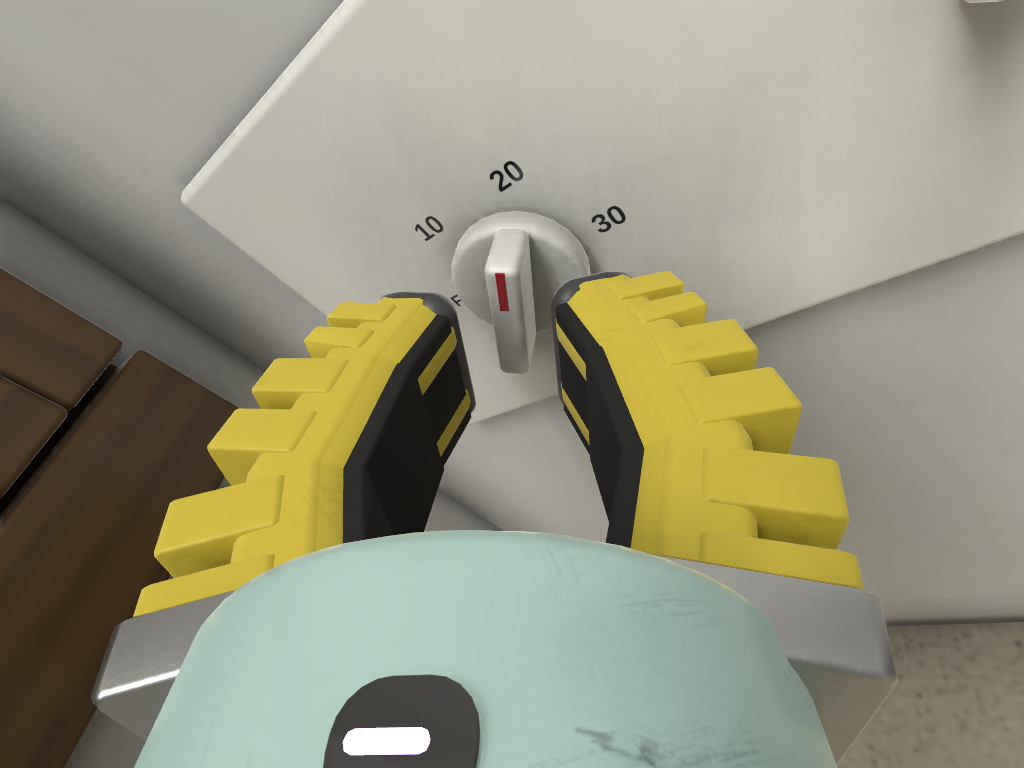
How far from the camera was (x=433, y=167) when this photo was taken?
0.429 feet

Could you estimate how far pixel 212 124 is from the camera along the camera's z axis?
0.140 meters

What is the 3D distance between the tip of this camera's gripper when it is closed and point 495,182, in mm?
47

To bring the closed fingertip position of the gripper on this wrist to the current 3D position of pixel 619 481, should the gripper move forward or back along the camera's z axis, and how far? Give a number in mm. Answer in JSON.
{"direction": "back", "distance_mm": 44}

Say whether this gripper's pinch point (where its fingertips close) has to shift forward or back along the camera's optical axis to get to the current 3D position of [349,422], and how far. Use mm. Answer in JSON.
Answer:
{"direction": "back", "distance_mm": 31}

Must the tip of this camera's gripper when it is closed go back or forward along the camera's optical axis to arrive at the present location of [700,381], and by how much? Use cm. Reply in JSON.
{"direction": "back", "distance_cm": 3.6}

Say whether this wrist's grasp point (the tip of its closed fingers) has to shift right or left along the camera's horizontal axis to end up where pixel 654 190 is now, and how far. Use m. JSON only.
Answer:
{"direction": "right", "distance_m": 0.032}

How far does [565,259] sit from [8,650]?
151mm

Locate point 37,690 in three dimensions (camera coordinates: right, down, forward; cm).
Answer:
(-10.4, 6.7, 12.3)

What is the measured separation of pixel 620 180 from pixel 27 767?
0.588 ft

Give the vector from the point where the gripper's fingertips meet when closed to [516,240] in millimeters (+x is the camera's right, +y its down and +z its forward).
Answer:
(1, -30, 8)

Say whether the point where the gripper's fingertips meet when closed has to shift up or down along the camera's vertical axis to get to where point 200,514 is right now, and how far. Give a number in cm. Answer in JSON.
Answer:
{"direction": "down", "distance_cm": 2.0}

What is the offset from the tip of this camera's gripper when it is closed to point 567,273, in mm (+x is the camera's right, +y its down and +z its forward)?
(14, -25, 19)

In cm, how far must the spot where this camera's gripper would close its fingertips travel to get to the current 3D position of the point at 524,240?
3.2

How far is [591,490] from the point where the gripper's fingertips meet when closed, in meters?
0.148

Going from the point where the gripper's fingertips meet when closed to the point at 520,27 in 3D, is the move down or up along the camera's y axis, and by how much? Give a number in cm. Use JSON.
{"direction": "up", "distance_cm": 6.4}

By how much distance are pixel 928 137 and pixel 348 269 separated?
0.456ft

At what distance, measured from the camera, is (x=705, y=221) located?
0.130 m

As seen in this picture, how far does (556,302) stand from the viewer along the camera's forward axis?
11.1 cm

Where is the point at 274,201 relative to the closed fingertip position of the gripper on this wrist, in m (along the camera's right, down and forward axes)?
(-0.062, -0.046, 0.028)
